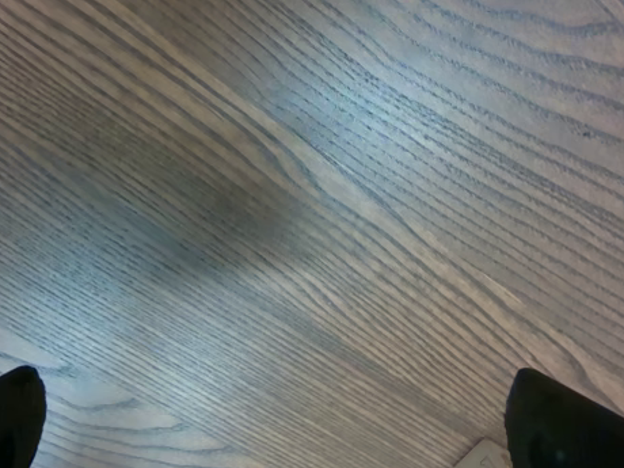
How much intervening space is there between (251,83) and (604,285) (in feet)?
0.705

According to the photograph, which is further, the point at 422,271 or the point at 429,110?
the point at 422,271

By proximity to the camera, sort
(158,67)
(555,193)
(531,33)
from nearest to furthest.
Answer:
(158,67) → (531,33) → (555,193)

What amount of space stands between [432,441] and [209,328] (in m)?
0.152

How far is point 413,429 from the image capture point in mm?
264

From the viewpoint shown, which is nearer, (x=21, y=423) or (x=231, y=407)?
(x=21, y=423)

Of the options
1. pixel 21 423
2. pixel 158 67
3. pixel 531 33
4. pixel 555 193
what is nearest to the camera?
pixel 21 423

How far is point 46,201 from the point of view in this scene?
0.189 m

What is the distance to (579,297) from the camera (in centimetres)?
25.2

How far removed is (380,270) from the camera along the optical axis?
0.746 feet

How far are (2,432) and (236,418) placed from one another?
0.610 ft

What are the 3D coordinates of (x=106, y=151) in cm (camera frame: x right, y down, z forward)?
(-9.1, -3.7, 18.7)

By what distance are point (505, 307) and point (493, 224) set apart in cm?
4.9

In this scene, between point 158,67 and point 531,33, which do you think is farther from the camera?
point 531,33

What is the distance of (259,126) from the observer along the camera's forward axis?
0.196 m

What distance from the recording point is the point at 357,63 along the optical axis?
19.4 centimetres

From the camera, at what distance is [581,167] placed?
0.227m

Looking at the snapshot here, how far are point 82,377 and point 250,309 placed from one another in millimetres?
97

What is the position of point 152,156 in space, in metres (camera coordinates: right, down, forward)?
(-0.071, -0.035, 0.192)

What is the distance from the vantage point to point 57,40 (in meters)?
0.171

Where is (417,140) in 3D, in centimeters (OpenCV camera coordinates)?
(4.8, -4.3, 20.9)

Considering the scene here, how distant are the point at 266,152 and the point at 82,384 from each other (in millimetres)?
156

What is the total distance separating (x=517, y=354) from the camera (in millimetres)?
258
